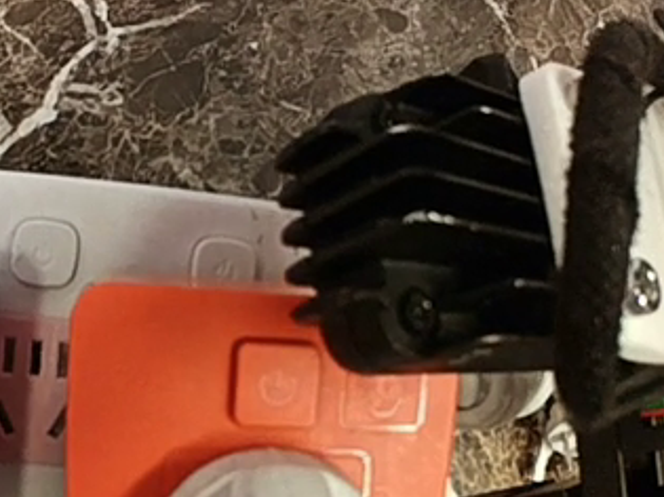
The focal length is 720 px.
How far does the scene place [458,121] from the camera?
0.08 meters

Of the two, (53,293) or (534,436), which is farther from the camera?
(534,436)

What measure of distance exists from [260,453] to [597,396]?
49 millimetres

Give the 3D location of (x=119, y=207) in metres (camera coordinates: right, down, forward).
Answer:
(-0.048, -0.010, 0.161)

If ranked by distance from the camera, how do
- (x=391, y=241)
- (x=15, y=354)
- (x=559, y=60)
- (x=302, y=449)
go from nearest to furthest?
(x=391, y=241) → (x=302, y=449) → (x=15, y=354) → (x=559, y=60)

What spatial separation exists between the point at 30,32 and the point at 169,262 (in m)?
0.14

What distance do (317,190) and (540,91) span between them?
30 mm

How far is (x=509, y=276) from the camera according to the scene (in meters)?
0.08

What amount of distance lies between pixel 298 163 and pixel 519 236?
0.092ft

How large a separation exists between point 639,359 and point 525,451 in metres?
0.20

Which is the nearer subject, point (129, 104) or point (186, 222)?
point (186, 222)

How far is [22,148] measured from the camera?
0.23m

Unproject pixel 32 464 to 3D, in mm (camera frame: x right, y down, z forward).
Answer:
(-64, 46, 141)

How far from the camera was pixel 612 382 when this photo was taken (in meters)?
0.06

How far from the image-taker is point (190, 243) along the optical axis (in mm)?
166

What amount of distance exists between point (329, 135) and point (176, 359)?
39mm

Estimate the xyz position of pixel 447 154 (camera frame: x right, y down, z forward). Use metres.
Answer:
(0.013, -0.010, 0.079)

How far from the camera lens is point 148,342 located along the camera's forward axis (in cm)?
9.8

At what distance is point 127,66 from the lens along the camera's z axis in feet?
0.84

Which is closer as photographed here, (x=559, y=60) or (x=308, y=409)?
(x=308, y=409)

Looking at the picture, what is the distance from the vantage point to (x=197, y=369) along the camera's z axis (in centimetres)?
10.0

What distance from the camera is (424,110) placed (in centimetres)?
8.4

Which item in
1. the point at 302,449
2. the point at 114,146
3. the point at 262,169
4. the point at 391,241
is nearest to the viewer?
the point at 391,241
